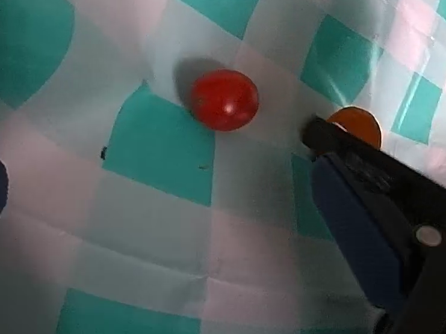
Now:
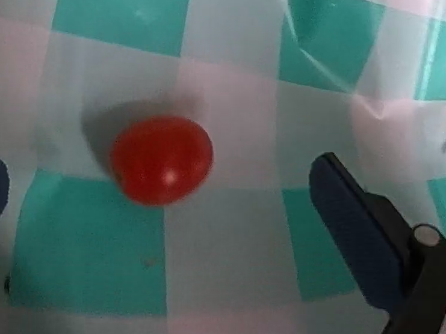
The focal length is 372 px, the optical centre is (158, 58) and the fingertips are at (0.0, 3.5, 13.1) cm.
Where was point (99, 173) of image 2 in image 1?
[177, 101]
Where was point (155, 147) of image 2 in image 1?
[229, 85]
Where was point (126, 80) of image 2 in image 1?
[207, 44]
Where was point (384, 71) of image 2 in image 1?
[373, 100]
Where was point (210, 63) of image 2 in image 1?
[259, 52]
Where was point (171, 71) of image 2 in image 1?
[235, 47]
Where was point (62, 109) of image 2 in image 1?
[165, 47]
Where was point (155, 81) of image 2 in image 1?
[225, 50]
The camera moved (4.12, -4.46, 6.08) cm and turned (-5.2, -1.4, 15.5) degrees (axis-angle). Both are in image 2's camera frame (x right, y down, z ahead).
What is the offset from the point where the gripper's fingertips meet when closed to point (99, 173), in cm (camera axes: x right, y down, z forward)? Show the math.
Same point in image 1: (177, 101)
Lens distortion: small
Corrected for the turn = (177, 101) rotated by (5.2, 1.4, -15.5) degrees = (192, 60)
Parallax in y = 60 − 173 = -113 px
Pixels from centre = 60 − 58 = 2 px
Depth = (focal length × move down − pixels from centre × move ahead) / parallax = (372 × (-4.46) − 2 × 6.08) / (-113) = (-1659.12 − 12.16) / (-113) = -1671.28 / (-113) = 14.8 cm
Right of the camera ≈ -2.5 cm
Down from the camera ≈ 4.8 cm
Offset = (right, down, depth) − fingertips = (-2.5, 4.8, 14.8) − (0.0, 3.5, 13.1) = (-2.5, 1.3, 1.7) cm
Between the fingers? maybe
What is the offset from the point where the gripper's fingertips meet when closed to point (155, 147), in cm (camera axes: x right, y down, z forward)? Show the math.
Same point in image 1: (229, 85)
Lens distortion: small
Corrected for the turn = (229, 85) rotated by (5.2, 1.4, -15.5) degrees = (238, 30)
Parallax in y = 30 − 147 = -117 px
Pixels from centre = 30 − 58 = -28 px
Depth = (focal length × move down − pixels from centre × move ahead) / parallax = (372 × (-4.46) − (-28) × 6.08) / (-117) = (-1659.12 − (-170.24)) / (-117) = -1488.88 / (-117) = 12.7 cm
Right of the camera = (x − centre x) × depth / focal length = (155 − 158) × 12.7 / 372 = -0.1 cm
Down from the camera = (y − centre y) × depth / focal length = (147 − 58) × 12.7 / 372 = 3.0 cm
Offset = (right, down, depth) − fingertips = (-0.1, 3.0, 12.7) − (0.0, 3.5, 13.1) = (-0.1, -0.5, -0.4) cm
Between the fingers? yes
